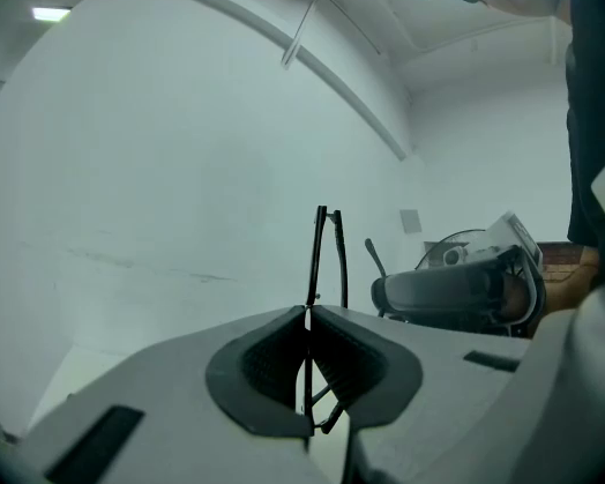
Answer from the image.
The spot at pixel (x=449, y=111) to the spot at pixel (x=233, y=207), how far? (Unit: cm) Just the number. 210.6
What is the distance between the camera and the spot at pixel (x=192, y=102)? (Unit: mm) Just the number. 393
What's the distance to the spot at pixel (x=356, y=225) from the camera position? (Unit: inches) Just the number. 36.3
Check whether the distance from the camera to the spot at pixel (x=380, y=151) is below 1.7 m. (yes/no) yes
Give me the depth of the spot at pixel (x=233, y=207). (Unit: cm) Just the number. 52.7
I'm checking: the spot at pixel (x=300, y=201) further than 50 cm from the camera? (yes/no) yes
